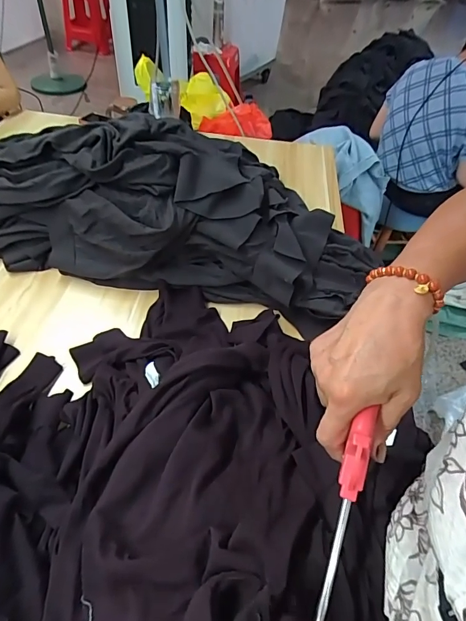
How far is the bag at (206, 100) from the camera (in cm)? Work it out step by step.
Endpoints: (191, 77), (213, 117)
Real size ≈ 17.1 cm
Size in pixels = √((213 − 191)² + (117 − 77)²) = 46 px
Focal length ≈ 400 px
Depth = focal length × real size / size in pixels = 400 × 17.1 / 46 = 148.7 cm
